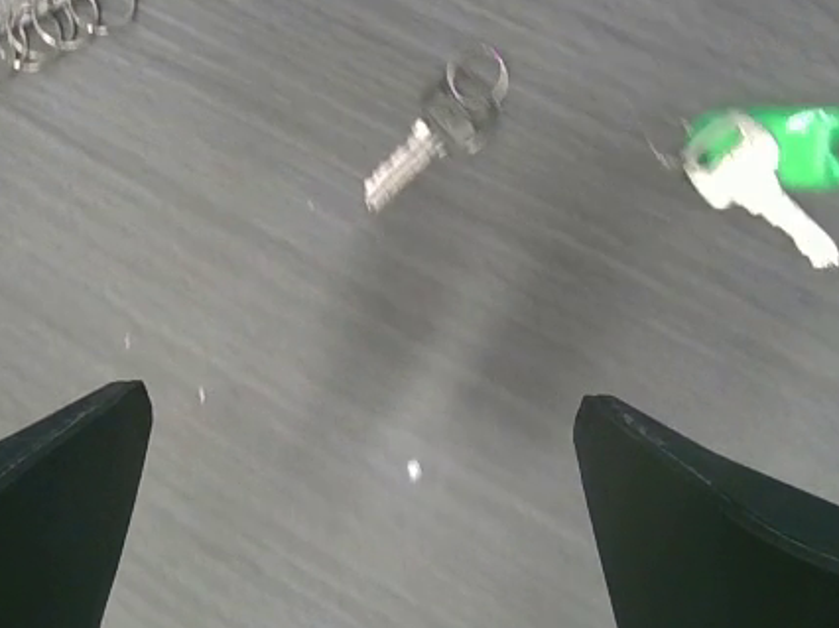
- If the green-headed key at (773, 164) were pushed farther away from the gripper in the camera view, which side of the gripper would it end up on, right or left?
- Right
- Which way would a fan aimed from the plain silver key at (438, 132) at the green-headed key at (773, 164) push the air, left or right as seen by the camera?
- Right
